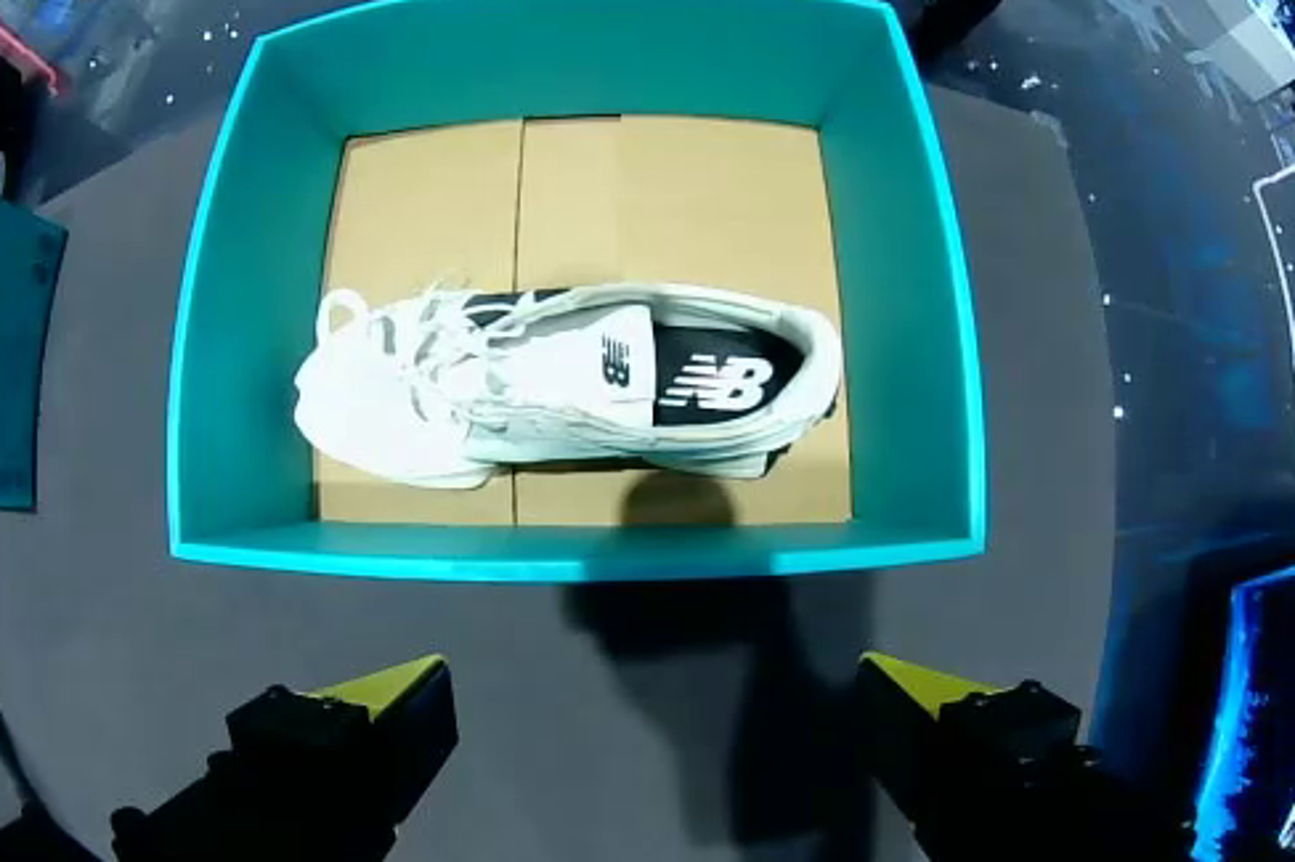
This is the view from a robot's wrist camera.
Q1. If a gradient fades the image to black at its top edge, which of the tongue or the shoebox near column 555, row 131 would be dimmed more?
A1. the shoebox

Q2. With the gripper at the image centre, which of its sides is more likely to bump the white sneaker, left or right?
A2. left

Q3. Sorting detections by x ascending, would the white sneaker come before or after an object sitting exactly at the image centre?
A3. before

